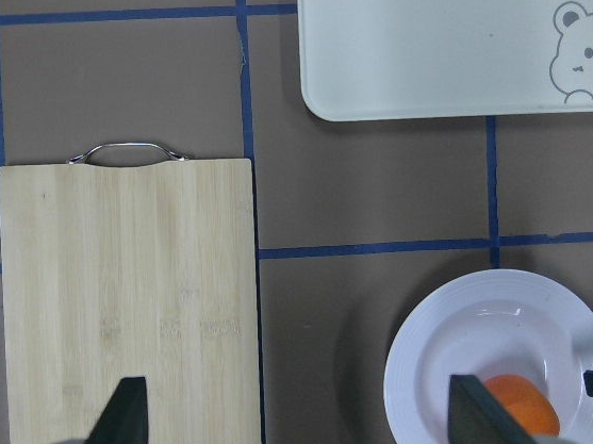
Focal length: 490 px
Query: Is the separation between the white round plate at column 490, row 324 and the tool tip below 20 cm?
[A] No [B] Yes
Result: A
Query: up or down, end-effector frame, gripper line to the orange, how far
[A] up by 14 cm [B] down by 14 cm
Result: B
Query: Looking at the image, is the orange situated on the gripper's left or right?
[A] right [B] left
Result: A
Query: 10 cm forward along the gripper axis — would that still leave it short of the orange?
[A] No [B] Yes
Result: B
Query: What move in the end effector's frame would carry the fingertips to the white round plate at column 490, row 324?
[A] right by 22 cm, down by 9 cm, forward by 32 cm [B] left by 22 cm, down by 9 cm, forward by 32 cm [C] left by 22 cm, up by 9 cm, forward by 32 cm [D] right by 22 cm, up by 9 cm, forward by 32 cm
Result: A
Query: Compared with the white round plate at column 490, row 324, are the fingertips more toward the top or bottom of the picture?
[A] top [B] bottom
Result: B
